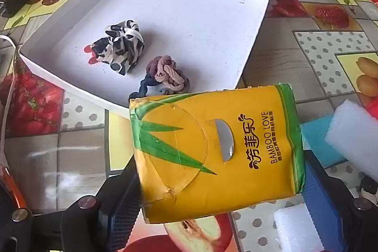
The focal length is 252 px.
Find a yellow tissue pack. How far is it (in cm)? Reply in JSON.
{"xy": [218, 153], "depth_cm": 9.6}
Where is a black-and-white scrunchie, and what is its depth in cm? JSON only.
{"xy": [119, 45], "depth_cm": 23.7}
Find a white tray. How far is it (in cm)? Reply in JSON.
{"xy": [186, 6], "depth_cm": 35.6}
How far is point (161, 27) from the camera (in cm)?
32.2
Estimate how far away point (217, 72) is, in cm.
29.2
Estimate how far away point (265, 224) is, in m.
0.202
